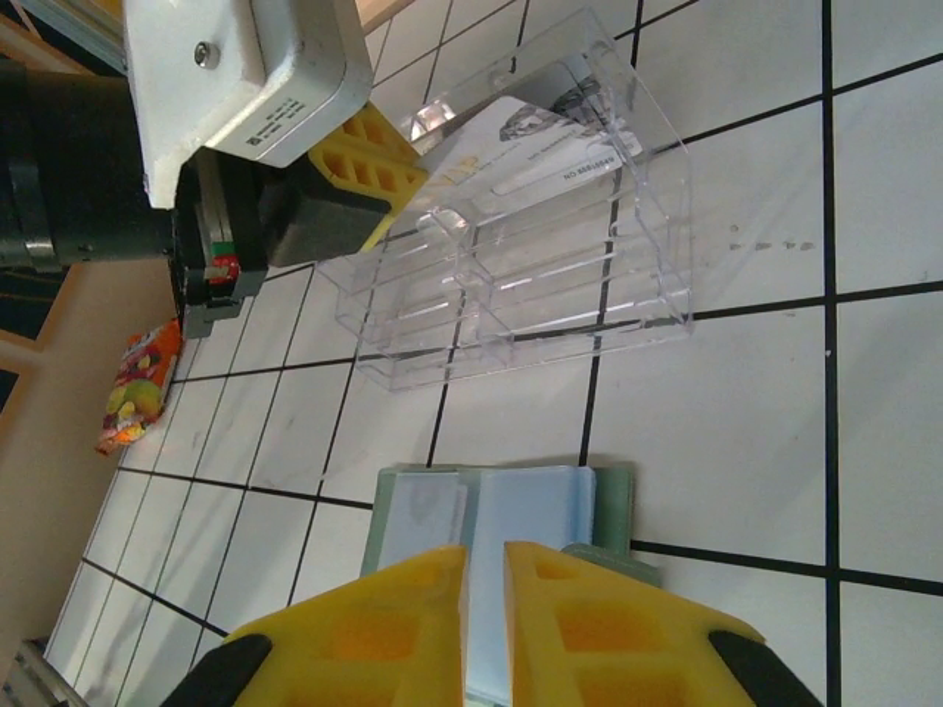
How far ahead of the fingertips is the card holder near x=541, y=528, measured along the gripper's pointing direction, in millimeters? roughly 123 mm
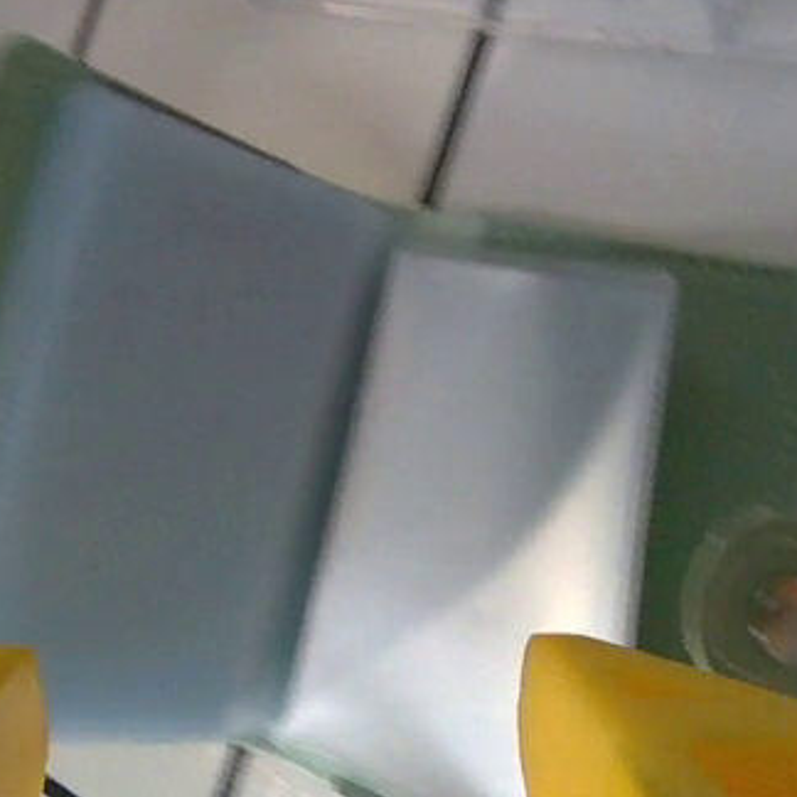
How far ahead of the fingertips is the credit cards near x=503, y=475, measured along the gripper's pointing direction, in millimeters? roughly 65 mm
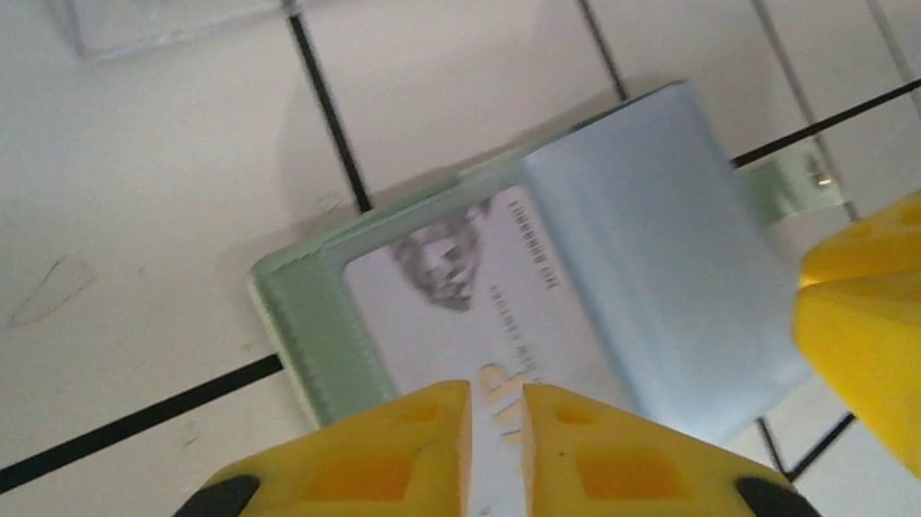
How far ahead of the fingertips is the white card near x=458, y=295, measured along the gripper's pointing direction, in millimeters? roughly 53 mm
